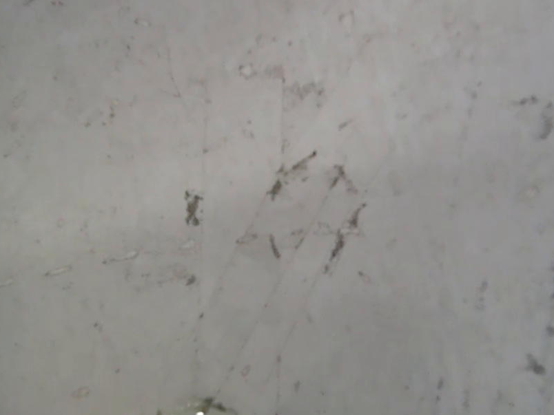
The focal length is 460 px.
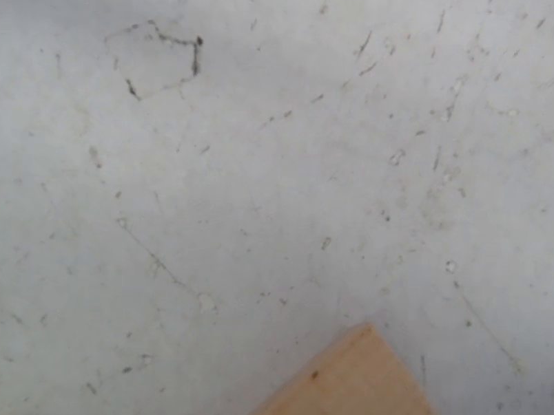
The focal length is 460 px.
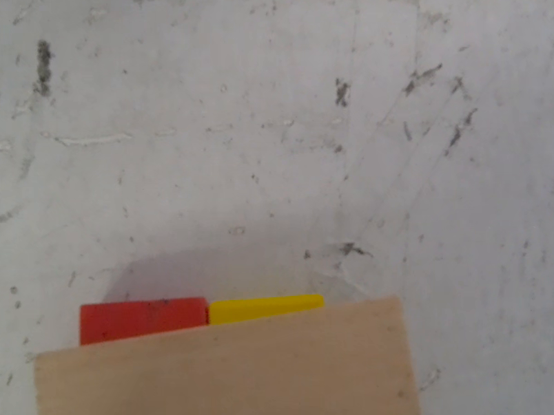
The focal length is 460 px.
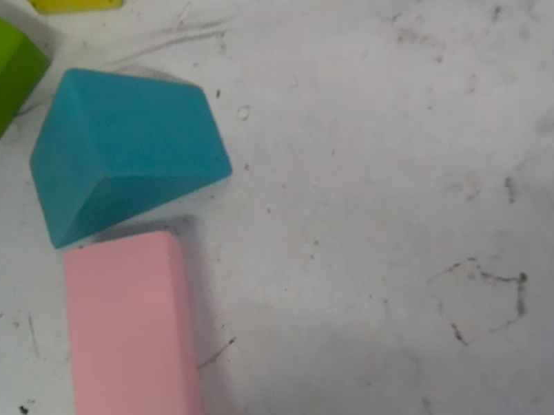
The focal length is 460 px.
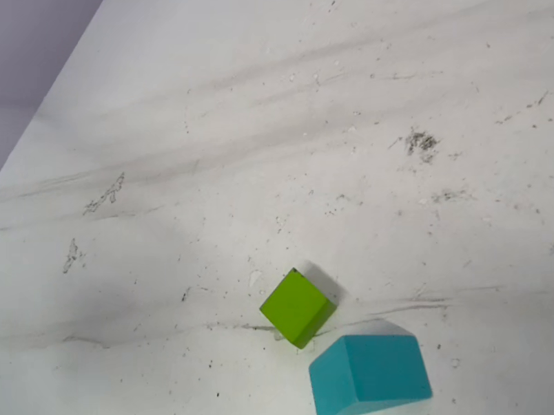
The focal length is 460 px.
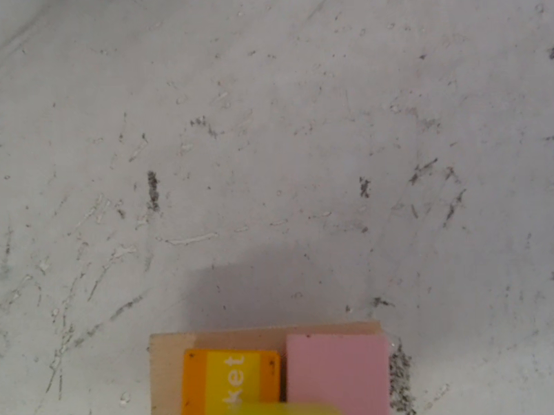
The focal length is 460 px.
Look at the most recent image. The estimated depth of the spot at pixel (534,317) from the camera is 0.176 m.
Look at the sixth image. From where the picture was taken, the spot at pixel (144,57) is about 0.199 m away.
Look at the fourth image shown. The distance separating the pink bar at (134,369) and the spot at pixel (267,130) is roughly 0.074 m.
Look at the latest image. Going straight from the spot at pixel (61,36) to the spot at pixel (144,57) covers 0.036 m.
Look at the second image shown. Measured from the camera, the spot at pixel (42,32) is 0.127 m away.
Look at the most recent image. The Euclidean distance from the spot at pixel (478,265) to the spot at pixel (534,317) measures 0.028 m.
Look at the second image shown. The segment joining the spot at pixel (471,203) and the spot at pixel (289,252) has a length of 0.053 m.
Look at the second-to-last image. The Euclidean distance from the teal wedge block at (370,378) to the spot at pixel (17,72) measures 0.489 m.
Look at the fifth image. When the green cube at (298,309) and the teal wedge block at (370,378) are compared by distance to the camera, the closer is the teal wedge block.
